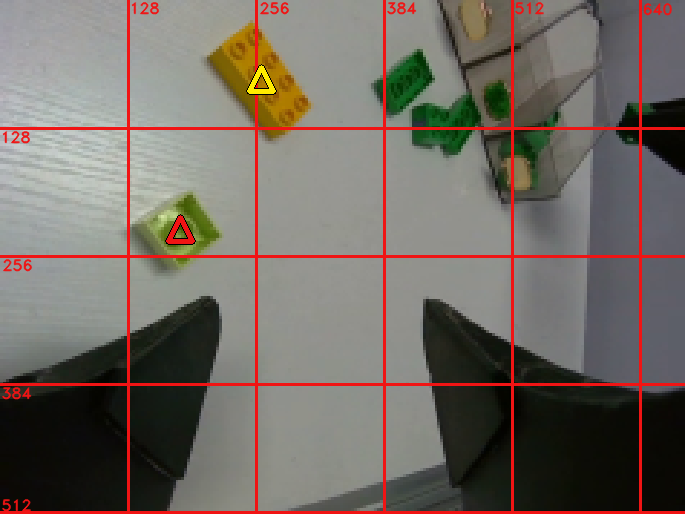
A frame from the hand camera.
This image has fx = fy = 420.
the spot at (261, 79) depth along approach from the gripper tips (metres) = 0.171
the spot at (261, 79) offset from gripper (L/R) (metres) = 0.041 to the left
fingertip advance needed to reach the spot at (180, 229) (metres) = 0.080
